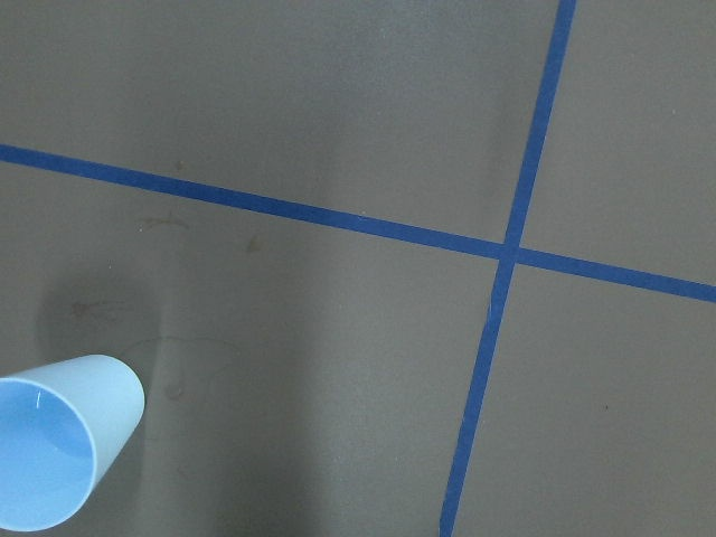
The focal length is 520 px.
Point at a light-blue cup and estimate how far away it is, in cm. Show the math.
Position in the image: (43, 430)
Edge pixels: (72, 359), (72, 515)
Apparent size = 515 − 359 = 156 px
Physical size ≈ 8.6 cm
Distance = focal length × physical size / apparent size = 520 × 8.6 / 156 = 28.7 cm
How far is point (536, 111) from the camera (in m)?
0.310
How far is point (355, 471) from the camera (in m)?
0.333
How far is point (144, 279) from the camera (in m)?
0.321
